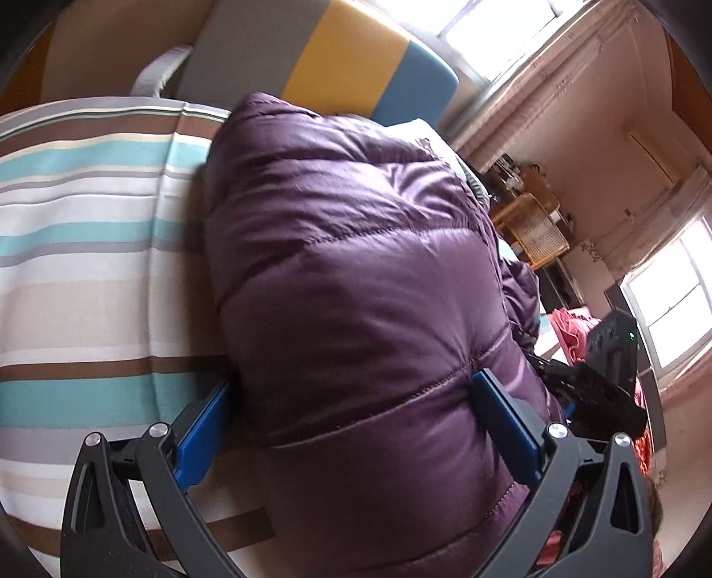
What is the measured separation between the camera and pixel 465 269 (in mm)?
137

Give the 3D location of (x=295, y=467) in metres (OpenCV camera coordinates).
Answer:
(-0.023, 0.065, 0.089)

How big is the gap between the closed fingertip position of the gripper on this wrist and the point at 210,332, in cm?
7.9

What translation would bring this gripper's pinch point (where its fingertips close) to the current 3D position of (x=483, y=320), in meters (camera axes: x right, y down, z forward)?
(0.067, -0.022, 0.002)

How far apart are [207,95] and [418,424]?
106.9cm

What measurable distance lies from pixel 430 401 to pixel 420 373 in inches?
0.47

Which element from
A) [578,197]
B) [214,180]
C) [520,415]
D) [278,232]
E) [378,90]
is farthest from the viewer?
[578,197]

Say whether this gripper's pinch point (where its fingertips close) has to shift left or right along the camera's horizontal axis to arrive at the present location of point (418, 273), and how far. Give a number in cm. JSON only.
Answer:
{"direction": "right", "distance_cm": 2.7}

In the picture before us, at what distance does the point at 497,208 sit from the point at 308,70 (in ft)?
4.34

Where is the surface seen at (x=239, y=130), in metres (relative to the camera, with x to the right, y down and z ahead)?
(-0.070, -0.100, 0.132)

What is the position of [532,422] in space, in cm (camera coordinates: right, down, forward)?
(6.1, 4.4, 7.3)

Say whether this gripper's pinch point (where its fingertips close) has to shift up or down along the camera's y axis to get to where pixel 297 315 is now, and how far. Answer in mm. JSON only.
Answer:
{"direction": "up", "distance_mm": 28}

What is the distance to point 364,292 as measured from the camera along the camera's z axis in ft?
0.33

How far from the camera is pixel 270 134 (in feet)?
0.41

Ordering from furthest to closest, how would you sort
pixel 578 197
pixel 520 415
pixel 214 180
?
pixel 578 197 > pixel 214 180 > pixel 520 415

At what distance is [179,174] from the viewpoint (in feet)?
0.57

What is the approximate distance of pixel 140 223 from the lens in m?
0.14

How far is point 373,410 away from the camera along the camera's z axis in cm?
8.8

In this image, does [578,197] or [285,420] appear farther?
[578,197]

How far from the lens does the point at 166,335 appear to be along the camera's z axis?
0.12 m

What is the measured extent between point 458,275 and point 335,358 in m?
0.08

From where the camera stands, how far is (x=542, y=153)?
172.2 cm

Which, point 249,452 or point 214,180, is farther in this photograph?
point 214,180

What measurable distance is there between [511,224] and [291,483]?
178.7cm

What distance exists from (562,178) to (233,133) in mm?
3075

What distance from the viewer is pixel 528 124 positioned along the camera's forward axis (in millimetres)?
1207

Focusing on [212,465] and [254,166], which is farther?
[254,166]
